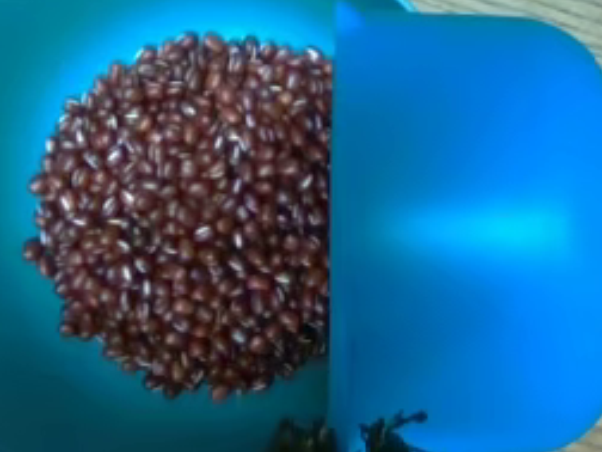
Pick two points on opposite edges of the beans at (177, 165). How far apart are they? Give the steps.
Real size ~ 12.0 cm
Edge pixels: (172, 394), (181, 36)
Apparent size = sqrt((181 - 172)**2 + (394 - 36)**2) = 358 px
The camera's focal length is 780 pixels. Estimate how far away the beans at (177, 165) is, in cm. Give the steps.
Depth = focal length * real size / apparent size = 780 * 12.0 / 358 = 26.1 cm
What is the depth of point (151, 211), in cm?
25.1
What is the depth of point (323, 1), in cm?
23.5
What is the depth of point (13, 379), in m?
0.232
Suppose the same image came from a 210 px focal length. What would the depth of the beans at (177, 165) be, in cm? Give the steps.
Depth = focal length * real size / apparent size = 210 * 12.0 / 358 = 7.0 cm
